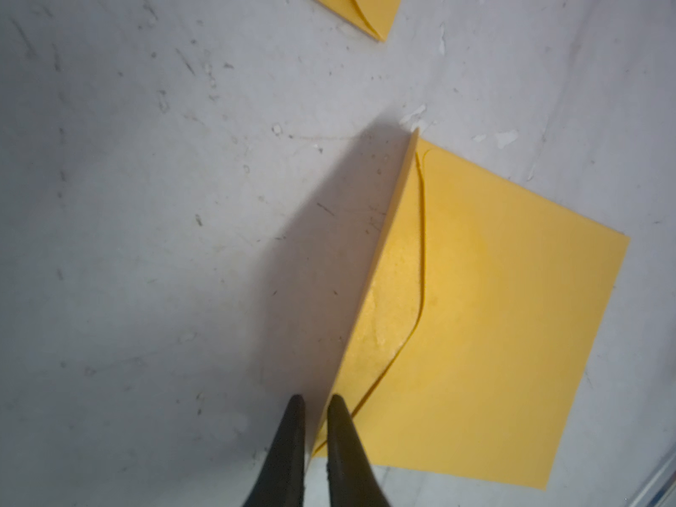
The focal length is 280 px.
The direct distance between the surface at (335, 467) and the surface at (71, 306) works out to 8 cm.
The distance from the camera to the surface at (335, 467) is 7 cm.
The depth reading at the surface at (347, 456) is 7 cm.
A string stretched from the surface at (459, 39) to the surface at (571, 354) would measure 13 cm.
